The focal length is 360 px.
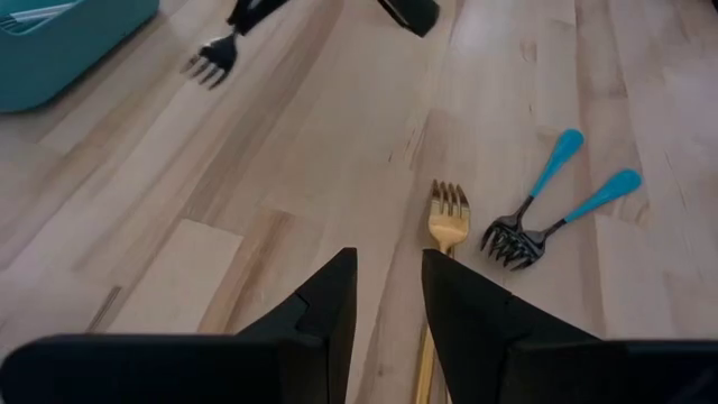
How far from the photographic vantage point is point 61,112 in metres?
0.260

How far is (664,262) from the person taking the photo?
25.6 centimetres

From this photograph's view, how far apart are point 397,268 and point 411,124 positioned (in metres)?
0.128

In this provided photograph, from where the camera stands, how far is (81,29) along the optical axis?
25.5cm

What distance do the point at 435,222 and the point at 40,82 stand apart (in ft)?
0.916

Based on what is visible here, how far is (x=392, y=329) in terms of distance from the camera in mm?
208

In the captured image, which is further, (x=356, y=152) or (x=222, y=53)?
(x=356, y=152)

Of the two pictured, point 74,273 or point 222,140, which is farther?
point 222,140

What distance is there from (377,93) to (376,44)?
70 mm

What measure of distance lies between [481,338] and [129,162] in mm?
259

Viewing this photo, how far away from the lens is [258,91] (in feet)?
0.972

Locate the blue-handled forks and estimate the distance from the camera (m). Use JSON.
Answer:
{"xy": [601, 195], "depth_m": 0.279}

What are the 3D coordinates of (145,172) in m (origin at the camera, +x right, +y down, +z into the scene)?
(-0.145, -0.022, 0.243)

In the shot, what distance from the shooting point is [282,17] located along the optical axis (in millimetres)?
354

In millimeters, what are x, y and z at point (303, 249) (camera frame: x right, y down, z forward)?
(-36, 28, 228)

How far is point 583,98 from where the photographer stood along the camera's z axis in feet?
1.130

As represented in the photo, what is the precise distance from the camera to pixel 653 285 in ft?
0.800

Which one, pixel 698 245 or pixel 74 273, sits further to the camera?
pixel 698 245
